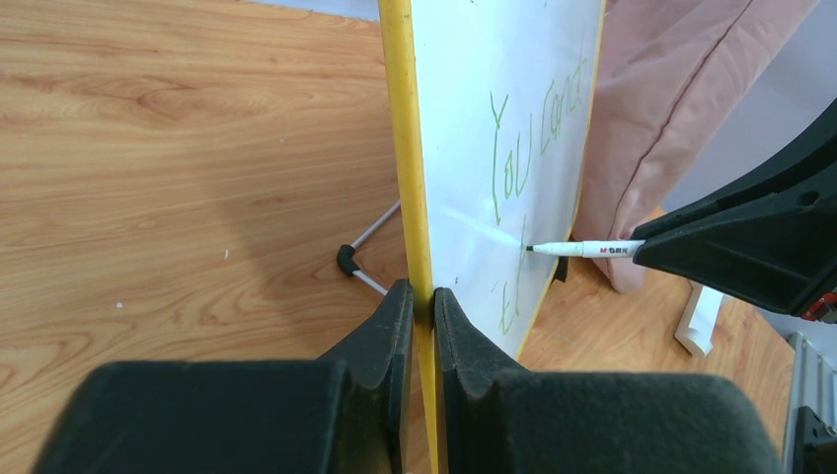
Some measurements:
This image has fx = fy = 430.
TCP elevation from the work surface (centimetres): 13.4
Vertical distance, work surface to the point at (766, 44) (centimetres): 24.5
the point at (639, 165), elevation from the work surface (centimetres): 11.9
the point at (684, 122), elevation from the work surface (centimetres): 16.9
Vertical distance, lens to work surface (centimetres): 24.3
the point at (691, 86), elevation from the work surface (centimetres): 19.2
